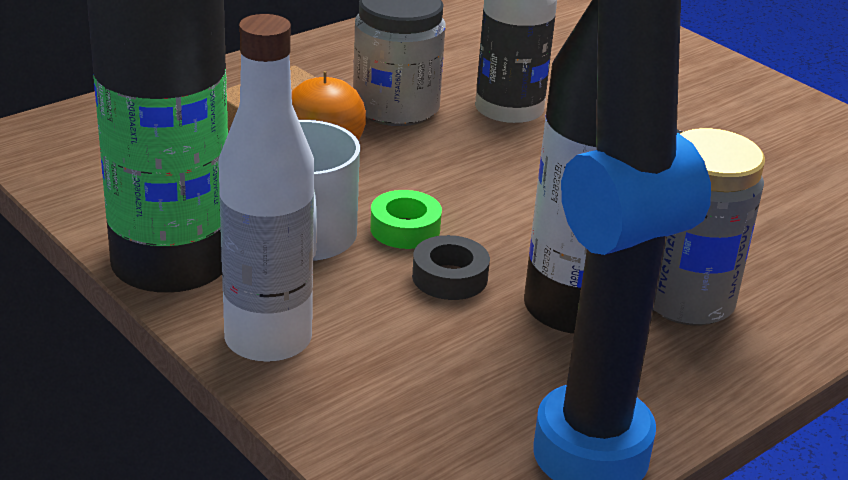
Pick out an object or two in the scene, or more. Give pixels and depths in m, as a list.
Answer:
- bottle (266, 204): 0.825 m

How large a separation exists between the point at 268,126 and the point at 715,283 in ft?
1.097

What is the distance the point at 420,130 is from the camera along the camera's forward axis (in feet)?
3.842

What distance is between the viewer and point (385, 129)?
1.169 meters

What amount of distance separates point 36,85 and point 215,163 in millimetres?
532

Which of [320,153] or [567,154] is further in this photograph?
[320,153]

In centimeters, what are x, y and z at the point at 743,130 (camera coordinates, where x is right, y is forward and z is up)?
(28.8, 120.5, 9.9)

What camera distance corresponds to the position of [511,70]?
45.83 inches

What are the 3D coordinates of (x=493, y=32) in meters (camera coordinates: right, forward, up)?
(0.060, 1.154, 0.179)

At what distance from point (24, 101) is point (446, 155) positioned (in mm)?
495

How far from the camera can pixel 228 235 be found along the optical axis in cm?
85.0

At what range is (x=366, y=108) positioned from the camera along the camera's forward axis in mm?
1170

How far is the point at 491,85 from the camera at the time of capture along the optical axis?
1.180 meters

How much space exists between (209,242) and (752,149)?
383 mm

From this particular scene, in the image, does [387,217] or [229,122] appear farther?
[229,122]

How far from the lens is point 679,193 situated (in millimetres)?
705

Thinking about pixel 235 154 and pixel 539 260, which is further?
pixel 539 260

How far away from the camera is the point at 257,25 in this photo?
31.07 inches
